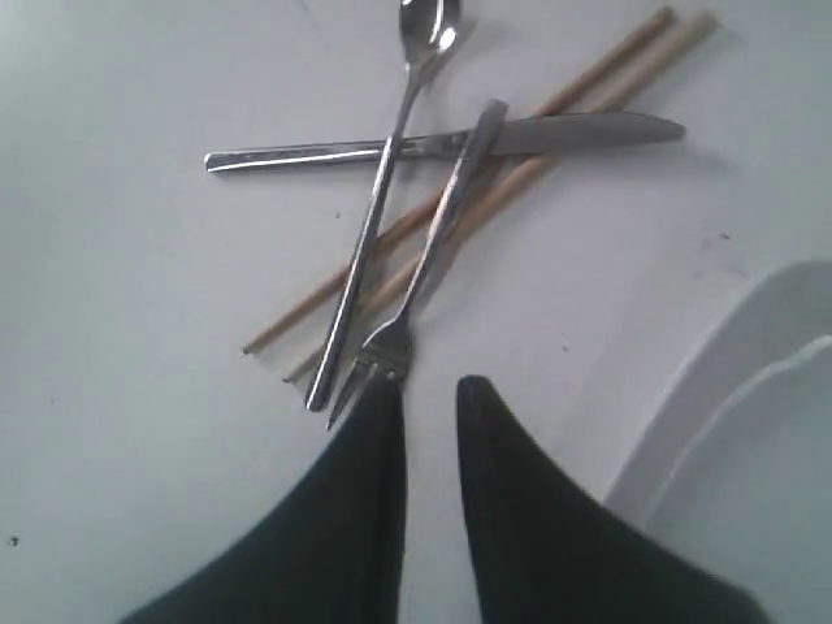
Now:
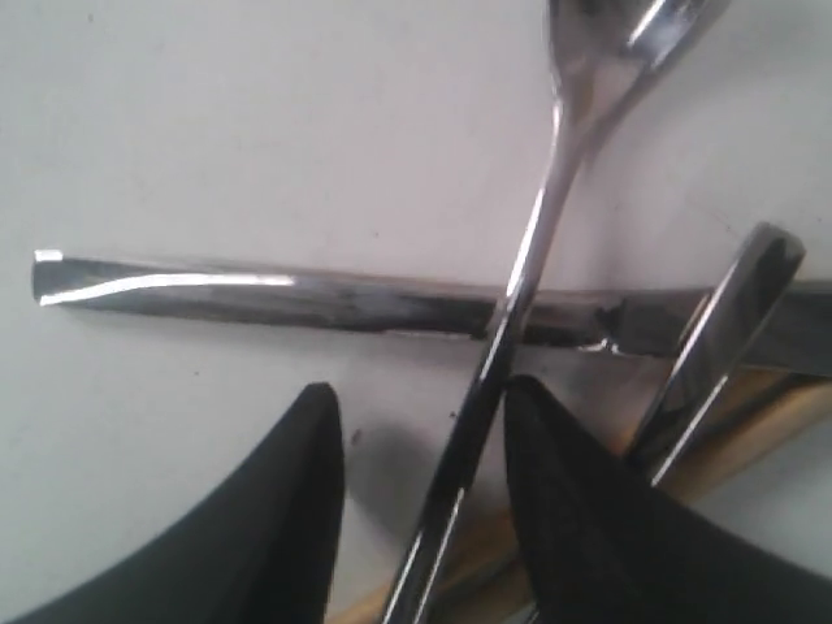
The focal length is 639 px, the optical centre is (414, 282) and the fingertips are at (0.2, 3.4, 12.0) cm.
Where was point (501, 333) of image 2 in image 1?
[386, 156]
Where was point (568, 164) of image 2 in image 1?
[413, 88]
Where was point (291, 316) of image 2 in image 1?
[306, 163]
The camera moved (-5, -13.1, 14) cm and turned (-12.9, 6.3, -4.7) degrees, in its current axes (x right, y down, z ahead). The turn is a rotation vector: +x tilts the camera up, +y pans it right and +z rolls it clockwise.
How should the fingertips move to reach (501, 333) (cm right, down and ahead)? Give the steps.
Same point in image 1: (386, 156)
Lens distortion: small
Without the rotation = (386, 156) rotated by (12.9, -6.3, 4.7) degrees = (328, -11)
Disparity in y = -11 - 333 = -344 px
Pixels from centre = -11 - 282 = -293 px
Depth = (focal length × move down - pixels from centre × move ahead) / disparity = (639 × (-13.1) - (-293) × 14) / (-344) = (-8370.9 - (-4102)) / (-344) = -4268.9 / (-344) = 12.4 cm
Right of the camera = (x - centre x) × depth / focal length = (501 - 414) × 12.4 / 639 = 1.7 cm
Down from the camera = (y - centre y) × depth / focal length = (333 - 282) × 12.4 / 639 = 1.0 cm
Offset = (right, down, depth) - fingertips = (1.7, 1.0, 12.4) - (0.2, 3.4, 12.0) = (1.5, -2.4, 0.4) cm
If I closed now, would that point be between the fingertips? no
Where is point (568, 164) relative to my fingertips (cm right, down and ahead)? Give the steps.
Same point in image 1: (413, 88)
Lens distortion: small
Without the rotation = (413, 88) rotated by (12.9, -6.3, 4.7) degrees = (363, -88)
Disparity in y = -88 - 164 = -252 px
Pixels from centre = -88 - 282 = -370 px
Depth = (focal length × move down - pixels from centre × move ahead) / disparity = (639 × (-13.1) - (-370) × 14) / (-252) = (-8370.9 - (-5180)) / (-252) = -3190.9 / (-252) = 12.7 cm
Right of the camera = (x - centre x) × depth / focal length = (568 - 414) × 12.7 / 639 = 3.1 cm
Down from the camera = (y - centre y) × depth / focal length = (164 - 282) × 12.7 / 639 = -2.3 cm
Offset = (right, down, depth) - fingertips = (3.1, -2.3, 12.7) - (0.2, 3.4, 12.0) = (2.9, -5.7, 0.7) cm
If I closed now, would that point be between the fingertips? no
